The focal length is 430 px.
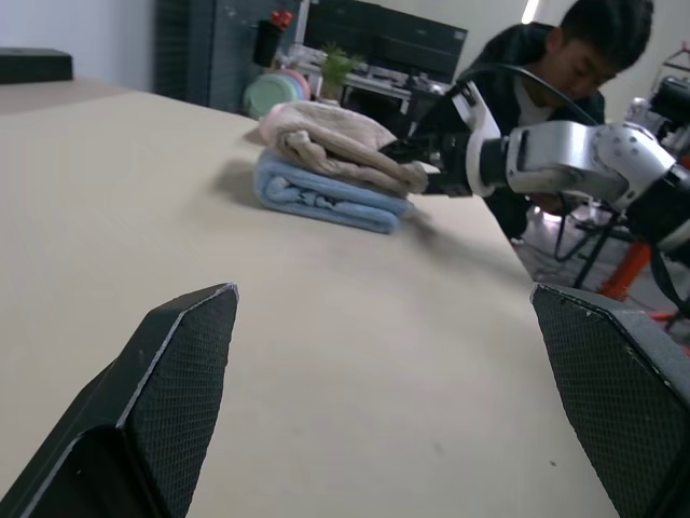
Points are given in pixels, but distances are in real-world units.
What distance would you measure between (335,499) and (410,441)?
1.95 inches

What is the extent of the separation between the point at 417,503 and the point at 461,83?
1.191 feet

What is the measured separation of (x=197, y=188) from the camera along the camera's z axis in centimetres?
41.0

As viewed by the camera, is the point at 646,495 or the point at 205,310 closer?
the point at 646,495

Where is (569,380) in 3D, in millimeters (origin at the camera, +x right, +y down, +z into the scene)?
(45, 24, 84)

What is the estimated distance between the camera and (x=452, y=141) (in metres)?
0.402

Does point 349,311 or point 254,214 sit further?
point 254,214

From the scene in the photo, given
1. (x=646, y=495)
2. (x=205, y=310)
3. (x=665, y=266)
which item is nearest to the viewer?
(x=646, y=495)

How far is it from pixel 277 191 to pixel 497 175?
20.4 centimetres

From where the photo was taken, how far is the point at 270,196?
397 millimetres

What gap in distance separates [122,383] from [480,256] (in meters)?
0.404

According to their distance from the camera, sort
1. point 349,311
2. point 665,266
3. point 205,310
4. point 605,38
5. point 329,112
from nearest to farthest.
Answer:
point 205,310 < point 349,311 < point 665,266 < point 329,112 < point 605,38

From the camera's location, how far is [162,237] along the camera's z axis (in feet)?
1.010

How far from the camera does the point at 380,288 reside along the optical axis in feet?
1.043

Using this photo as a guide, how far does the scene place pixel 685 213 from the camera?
32.3 centimetres

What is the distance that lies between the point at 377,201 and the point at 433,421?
0.800 ft

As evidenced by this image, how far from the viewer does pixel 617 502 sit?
0.069 metres

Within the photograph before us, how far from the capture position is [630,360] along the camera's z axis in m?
0.067

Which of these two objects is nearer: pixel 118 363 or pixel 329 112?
pixel 118 363

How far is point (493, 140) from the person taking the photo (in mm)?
387

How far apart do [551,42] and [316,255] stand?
89.4 cm

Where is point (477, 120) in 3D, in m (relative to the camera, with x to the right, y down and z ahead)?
(0.124, -0.131, 0.394)

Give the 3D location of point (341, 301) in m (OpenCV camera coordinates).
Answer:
(-0.002, 0.028, 0.286)
